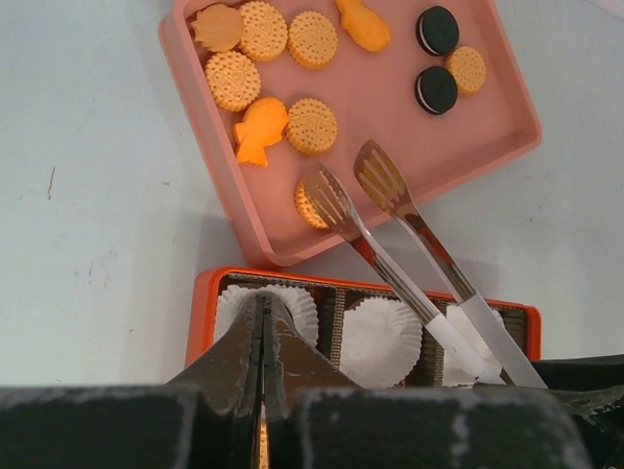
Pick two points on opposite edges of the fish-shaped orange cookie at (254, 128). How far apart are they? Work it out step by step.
Real size ≈ 3.5 cm
Edge pixels: (241, 121), (279, 141)
Size in the image = √((279 − 241)² + (141 − 121)²) = 43 px
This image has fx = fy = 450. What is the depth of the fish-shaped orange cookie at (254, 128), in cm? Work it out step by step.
Distance from the camera = focal length × real size / size in the image = 450 × 3.5 / 43 = 36.6 cm
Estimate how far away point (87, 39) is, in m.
0.344
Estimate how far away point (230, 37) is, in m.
0.357
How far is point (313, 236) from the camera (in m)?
0.382
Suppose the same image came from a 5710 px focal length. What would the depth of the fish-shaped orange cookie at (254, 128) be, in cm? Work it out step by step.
Distance from the camera = focal length × real size / size in the image = 5710 × 3.5 / 43 = 464.8 cm
